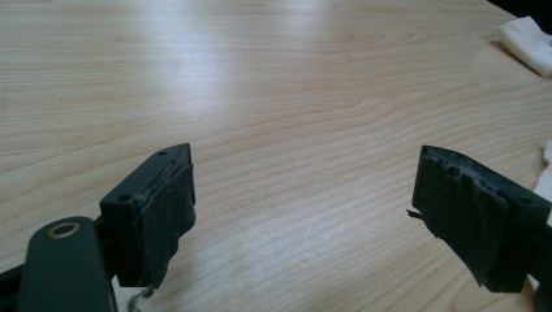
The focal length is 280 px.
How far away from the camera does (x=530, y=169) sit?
0.666 ft

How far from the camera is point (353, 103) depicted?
0.674ft

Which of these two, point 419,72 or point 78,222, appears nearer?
point 78,222

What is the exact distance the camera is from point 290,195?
14.1cm

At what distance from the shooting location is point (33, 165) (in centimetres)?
12.0

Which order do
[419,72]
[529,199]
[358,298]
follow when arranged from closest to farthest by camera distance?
[529,199]
[358,298]
[419,72]

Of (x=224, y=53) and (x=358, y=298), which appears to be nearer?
(x=358, y=298)

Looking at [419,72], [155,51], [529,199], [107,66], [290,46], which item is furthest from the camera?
[419,72]

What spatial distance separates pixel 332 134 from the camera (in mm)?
177

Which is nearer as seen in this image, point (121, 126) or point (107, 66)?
point (121, 126)

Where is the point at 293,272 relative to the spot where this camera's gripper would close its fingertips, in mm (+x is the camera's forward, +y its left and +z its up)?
(3, 2, -40)

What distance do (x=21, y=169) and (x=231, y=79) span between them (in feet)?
0.39

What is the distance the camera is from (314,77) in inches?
8.48

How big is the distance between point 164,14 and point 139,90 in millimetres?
97

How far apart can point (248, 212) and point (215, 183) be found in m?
0.02

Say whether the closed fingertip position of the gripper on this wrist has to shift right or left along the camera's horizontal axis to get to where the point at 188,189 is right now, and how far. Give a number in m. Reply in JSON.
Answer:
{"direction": "left", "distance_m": 0.039}

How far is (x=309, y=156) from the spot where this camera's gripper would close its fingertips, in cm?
4.9

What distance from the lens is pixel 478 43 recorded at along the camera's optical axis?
0.36 m

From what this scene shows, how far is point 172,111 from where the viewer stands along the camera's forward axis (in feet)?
0.52

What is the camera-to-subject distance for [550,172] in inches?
7.92

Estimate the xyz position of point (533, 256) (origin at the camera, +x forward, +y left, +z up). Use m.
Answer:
(0.062, -0.057, -0.022)

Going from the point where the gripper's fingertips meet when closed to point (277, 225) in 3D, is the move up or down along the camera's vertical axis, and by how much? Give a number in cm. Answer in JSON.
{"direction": "down", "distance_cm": 2.4}

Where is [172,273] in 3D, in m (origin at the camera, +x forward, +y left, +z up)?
(0.105, 0.039, -0.044)

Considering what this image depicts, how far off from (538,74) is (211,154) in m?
0.40

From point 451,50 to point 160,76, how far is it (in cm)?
31.8

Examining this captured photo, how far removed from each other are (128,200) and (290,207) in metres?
0.09

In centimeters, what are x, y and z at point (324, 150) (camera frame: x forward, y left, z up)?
(16.7, -2.9, 0.4)
